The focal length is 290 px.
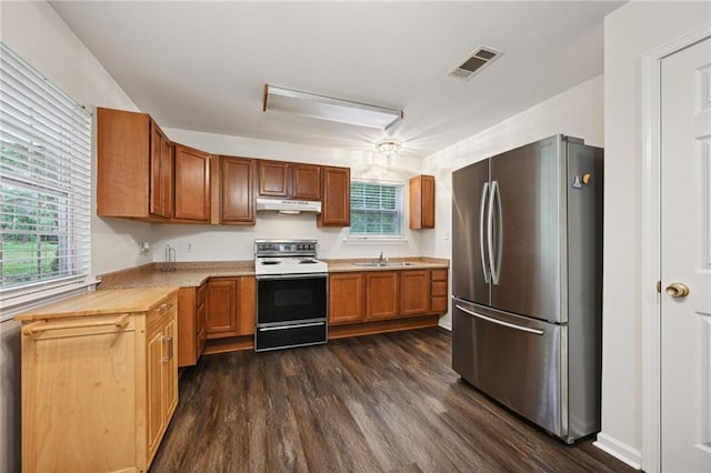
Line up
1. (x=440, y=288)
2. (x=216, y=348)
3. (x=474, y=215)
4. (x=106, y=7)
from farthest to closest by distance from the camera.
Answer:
(x=440, y=288) → (x=216, y=348) → (x=474, y=215) → (x=106, y=7)

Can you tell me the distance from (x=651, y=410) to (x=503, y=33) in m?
2.34

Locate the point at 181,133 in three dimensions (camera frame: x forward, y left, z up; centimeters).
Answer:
(362, 218, 129)

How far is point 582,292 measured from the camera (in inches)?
73.4

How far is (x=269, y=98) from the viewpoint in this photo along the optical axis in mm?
2615

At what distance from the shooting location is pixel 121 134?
7.07 ft

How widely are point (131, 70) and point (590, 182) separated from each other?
3.48 m

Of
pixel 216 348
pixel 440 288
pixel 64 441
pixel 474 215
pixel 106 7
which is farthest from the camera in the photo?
pixel 440 288

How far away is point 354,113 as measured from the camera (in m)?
2.93

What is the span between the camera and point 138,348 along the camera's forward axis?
1.47 m

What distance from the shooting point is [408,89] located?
260 centimetres

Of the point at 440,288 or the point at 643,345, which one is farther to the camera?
the point at 440,288

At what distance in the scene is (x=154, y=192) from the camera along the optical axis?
236 centimetres

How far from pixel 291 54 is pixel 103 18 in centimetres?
112

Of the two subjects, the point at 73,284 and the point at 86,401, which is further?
the point at 73,284

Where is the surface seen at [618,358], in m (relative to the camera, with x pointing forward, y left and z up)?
(1.69, -1.54, -0.71)

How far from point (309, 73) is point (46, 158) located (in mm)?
1787

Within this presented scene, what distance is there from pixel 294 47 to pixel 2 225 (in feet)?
6.25

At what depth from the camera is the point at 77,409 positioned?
4.58 feet

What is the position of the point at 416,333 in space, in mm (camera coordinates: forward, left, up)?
(3951, -826, -1326)

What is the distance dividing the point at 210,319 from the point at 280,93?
2.38m

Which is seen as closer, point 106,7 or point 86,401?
point 86,401

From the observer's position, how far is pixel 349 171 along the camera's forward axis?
13.3ft
